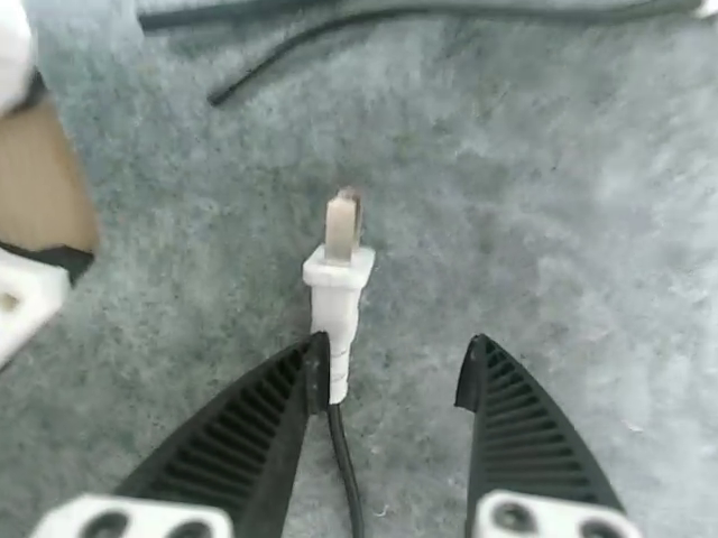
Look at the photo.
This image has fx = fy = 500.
**Which is at a greater distance from the camera, the point at x=274, y=433 or the point at x=610, y=306?**
the point at x=610, y=306

**The two-prong plug at pixel x=337, y=293 — depth?**
123 mm

**What's the camera's distance to the point at x=250, y=222?**
131 mm

**The point at x=515, y=63 is how far from the camera?**
135 mm

